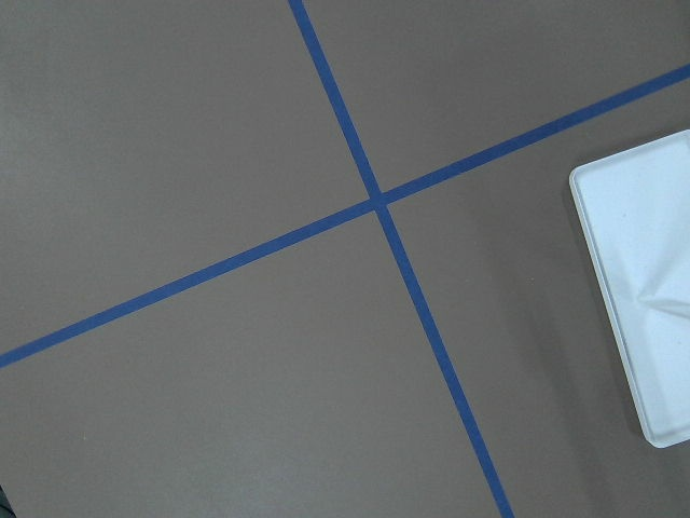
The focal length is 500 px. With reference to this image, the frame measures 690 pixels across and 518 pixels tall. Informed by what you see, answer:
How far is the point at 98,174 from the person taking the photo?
1.343ft

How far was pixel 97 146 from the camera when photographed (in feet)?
1.335

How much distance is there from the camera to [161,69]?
40.0 centimetres

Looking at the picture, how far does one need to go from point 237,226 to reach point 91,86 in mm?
161

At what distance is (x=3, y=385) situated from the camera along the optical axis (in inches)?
16.86

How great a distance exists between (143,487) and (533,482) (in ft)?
1.098

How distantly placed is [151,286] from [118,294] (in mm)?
29

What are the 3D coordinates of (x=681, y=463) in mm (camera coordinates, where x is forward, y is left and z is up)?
(422, -285, -171)

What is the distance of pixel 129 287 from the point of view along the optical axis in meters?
0.418

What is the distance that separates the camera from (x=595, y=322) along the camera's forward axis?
412 millimetres

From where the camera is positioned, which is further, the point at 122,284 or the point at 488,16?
the point at 122,284

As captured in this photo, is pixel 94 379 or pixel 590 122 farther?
pixel 94 379

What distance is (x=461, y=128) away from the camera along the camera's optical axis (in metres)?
0.399

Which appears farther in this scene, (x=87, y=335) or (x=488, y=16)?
(x=87, y=335)

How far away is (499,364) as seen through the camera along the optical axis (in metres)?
0.417

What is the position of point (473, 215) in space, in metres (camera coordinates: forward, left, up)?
(0.406, -0.104, 0.038)

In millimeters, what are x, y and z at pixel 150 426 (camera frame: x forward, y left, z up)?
(429, 167, -141)

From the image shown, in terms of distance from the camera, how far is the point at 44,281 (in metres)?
0.419

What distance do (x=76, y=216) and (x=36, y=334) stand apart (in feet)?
0.350

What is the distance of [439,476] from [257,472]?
0.156 metres

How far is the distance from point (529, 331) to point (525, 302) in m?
0.025
